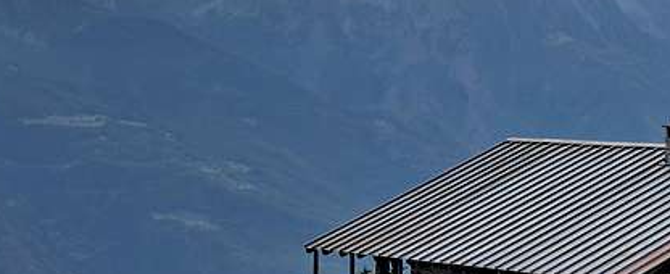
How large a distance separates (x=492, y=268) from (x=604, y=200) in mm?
3796

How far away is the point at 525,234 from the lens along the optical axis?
47563mm

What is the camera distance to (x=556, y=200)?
4935cm

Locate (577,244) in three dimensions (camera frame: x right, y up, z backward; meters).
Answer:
(5.50, -2.44, -45.68)

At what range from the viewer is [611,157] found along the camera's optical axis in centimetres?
5129

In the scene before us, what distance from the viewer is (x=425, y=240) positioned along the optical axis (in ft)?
163

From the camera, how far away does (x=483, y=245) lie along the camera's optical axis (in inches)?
1884

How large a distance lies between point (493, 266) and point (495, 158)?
9060 millimetres

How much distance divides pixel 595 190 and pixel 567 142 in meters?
6.11

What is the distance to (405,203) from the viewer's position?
53339 millimetres

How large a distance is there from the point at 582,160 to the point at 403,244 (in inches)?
212

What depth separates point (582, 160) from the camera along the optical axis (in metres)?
51.8

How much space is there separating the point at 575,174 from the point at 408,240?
4.61 metres

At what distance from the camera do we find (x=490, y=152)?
55471 mm

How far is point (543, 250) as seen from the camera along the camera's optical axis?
46.0 metres

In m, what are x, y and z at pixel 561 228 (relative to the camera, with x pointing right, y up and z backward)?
(5.31, -2.14, -47.13)

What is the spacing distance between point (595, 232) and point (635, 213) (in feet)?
3.87

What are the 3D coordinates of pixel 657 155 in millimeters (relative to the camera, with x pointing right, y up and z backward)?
(7994, -451, -49901)
